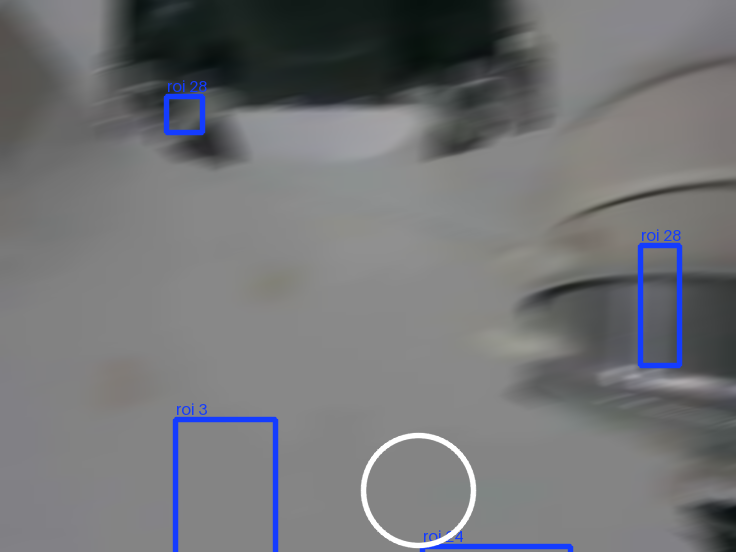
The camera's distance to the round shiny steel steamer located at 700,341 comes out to 10.5 in.
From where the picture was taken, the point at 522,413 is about 25.9 in away.
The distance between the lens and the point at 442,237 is 26.9 in.
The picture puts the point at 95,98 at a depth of 22.0 in.
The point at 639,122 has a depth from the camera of 13.0 in.
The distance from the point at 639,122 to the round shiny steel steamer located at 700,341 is 5.9 in.
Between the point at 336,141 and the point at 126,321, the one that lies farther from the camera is the point at 126,321.
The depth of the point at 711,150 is 11.3 in.
